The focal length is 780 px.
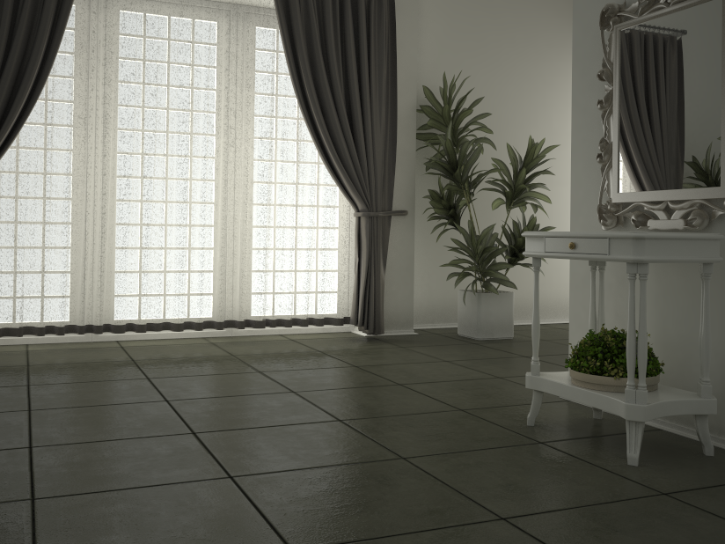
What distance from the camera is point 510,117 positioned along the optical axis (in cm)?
682

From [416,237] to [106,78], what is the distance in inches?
109

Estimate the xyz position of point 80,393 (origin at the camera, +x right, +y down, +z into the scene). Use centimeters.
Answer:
(-135, 58, 374)

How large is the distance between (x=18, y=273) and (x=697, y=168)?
401cm

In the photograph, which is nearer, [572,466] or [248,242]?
[572,466]

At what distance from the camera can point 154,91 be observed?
17.1 feet

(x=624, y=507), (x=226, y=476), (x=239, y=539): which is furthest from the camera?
(x=226, y=476)

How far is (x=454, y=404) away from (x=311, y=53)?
9.77 feet

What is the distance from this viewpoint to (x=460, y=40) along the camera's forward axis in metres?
6.57

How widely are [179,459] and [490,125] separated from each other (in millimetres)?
4803

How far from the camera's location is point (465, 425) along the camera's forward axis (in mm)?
3252

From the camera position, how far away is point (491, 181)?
6343 millimetres

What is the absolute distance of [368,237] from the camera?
5627 mm

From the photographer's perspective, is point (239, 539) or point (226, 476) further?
point (226, 476)

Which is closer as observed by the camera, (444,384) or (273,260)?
(444,384)

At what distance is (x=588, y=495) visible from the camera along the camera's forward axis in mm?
2415

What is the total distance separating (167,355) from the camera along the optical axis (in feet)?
16.2

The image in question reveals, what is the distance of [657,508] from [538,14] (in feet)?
18.1

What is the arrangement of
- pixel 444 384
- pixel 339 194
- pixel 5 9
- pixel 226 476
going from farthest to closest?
1. pixel 339 194
2. pixel 5 9
3. pixel 444 384
4. pixel 226 476

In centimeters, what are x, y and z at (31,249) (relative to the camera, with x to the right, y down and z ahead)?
(-215, -15, 502)

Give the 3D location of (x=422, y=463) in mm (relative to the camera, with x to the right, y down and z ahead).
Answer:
(206, 654, 2710)

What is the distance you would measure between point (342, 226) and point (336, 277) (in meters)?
0.38

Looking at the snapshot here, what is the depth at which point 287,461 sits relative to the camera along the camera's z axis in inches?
106
